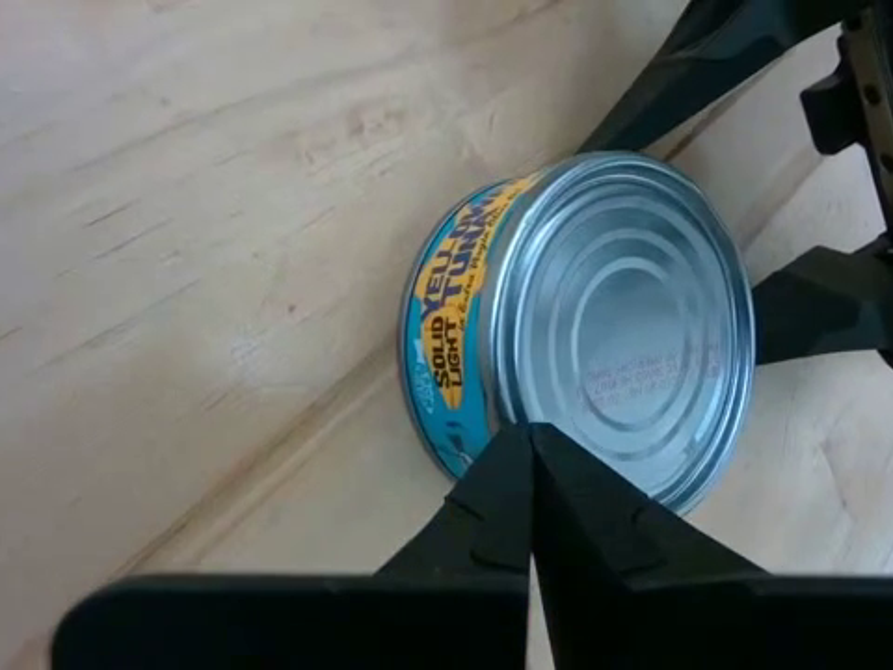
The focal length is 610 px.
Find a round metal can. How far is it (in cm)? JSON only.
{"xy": [577, 328], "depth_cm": 11.8}
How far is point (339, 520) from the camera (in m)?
0.124
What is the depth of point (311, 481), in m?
0.121
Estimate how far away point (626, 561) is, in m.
0.060
